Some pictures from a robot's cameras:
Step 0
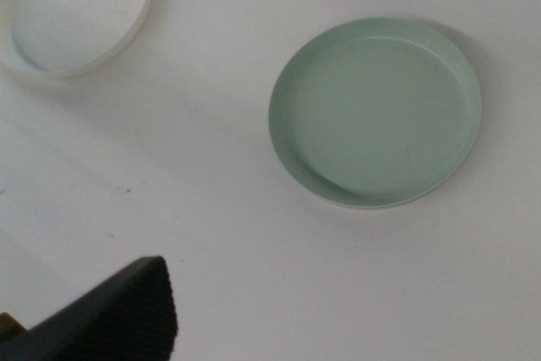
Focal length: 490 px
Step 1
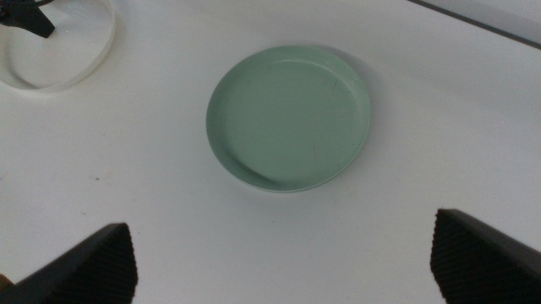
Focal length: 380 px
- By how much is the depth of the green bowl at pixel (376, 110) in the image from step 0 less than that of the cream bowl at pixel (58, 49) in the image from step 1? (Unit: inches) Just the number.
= 3.4
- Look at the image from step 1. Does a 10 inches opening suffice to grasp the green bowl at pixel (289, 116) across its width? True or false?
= True
